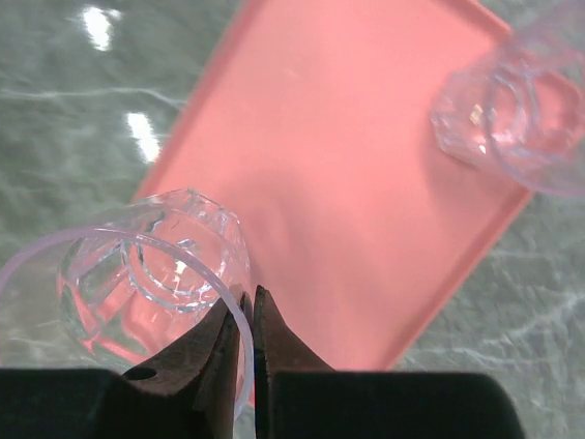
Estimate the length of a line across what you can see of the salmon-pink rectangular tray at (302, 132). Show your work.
True span ≈ 22.5 cm
Opposite edges: (224, 37), (486, 250)
Span in pixels = √((486 - 224)² + (250 - 37)²) = 338 px
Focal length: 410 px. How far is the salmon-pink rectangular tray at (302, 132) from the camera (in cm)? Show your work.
Distance from the camera = focal length × true span / span in pixels = 410 × 22.5 / 338 = 27.3 cm
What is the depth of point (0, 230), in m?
0.300
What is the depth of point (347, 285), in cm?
29.7
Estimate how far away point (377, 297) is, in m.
0.298
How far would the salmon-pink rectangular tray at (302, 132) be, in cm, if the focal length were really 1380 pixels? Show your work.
Distance from the camera = focal length × true span / span in pixels = 1380 × 22.5 / 338 = 91.9 cm
